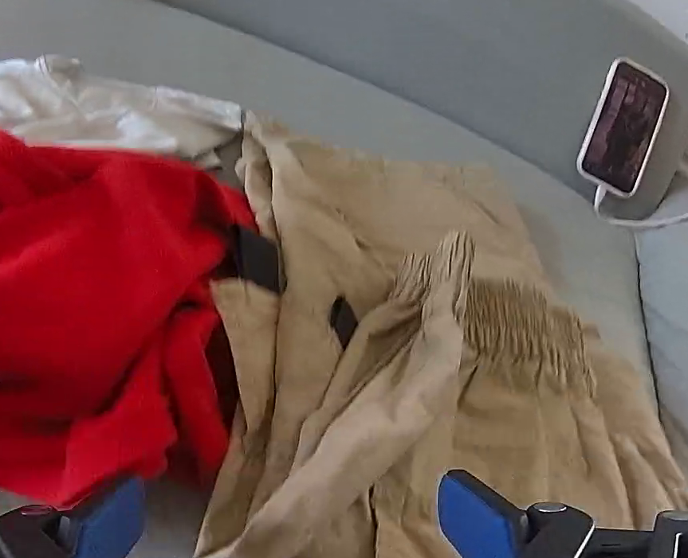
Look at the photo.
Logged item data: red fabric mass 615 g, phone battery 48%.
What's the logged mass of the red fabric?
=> 615 g
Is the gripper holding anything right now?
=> No, the blue-padded jaws are open with nothing clearly held between them.
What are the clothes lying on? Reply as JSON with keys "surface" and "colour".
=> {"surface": "sofa", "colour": "grey"}
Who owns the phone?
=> I can't tell who owns it from the photo.
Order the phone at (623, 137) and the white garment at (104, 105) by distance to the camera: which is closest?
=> the white garment
